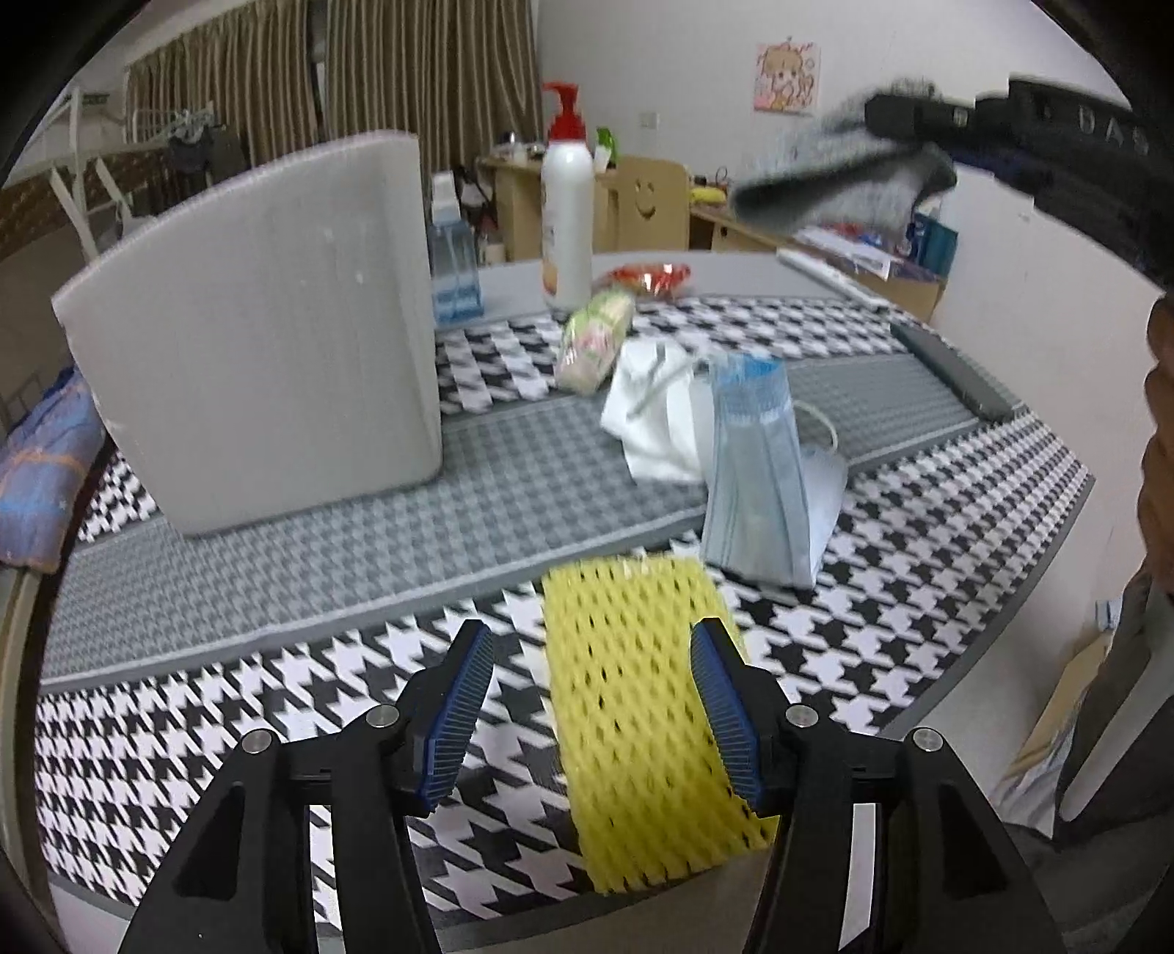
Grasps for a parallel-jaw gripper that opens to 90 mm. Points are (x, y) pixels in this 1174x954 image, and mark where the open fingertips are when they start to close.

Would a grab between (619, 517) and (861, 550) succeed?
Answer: No

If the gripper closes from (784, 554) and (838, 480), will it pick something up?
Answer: No

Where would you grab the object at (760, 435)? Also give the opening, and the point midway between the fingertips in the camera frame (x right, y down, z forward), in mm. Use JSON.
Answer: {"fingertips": [[634, 411], [828, 443]], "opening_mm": 75, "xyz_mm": [52, -31, 156]}

